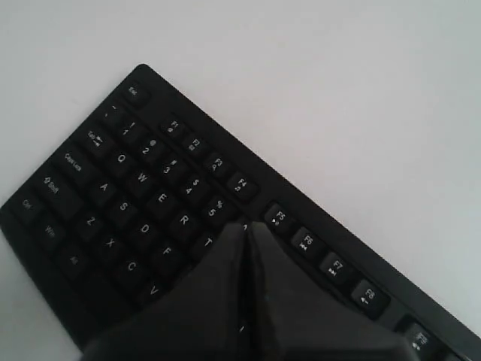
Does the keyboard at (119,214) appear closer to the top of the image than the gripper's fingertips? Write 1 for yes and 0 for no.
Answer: 1
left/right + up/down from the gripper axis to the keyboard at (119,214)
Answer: 71 mm to the left, 29 mm down
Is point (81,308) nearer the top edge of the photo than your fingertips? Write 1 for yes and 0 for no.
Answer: 0
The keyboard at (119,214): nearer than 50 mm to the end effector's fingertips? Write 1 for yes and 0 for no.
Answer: 0
